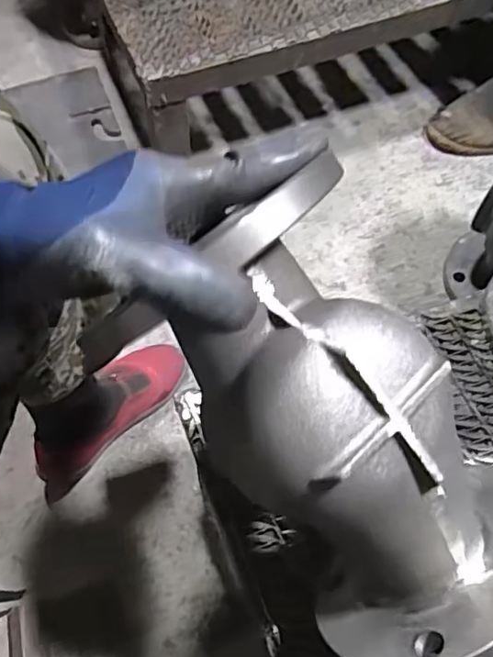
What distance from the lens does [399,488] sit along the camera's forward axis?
0.971 feet

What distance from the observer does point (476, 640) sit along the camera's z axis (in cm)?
30.6

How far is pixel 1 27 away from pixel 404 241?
0.905 metres

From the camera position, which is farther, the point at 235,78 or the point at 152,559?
the point at 235,78

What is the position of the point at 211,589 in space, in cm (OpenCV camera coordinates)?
(-4.0, 29.7, 62.7)

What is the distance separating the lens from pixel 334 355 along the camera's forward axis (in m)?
0.291

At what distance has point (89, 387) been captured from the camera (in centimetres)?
56.3

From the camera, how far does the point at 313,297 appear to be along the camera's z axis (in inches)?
13.04

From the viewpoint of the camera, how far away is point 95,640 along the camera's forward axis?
60.8 centimetres

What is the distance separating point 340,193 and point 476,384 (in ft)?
1.485

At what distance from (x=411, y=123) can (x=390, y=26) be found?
0.197 meters

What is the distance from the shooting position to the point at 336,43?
2.621 feet

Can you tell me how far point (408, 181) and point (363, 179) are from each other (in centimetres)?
7.3

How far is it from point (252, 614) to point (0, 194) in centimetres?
52.8

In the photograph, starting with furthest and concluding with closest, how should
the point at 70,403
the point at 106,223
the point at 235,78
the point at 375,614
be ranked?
the point at 235,78 > the point at 70,403 > the point at 375,614 > the point at 106,223

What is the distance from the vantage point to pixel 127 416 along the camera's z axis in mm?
679

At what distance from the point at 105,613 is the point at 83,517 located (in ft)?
0.371

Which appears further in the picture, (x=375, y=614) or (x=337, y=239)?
(x=337, y=239)

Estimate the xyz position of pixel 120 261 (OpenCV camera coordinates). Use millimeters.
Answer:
(-50, -25, 226)

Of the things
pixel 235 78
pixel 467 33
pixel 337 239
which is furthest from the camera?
pixel 467 33

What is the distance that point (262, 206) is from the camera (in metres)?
0.258

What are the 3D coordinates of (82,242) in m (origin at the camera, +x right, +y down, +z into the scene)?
(-0.064, -0.032, 0.223)

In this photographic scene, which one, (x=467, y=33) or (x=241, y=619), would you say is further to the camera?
(x=467, y=33)
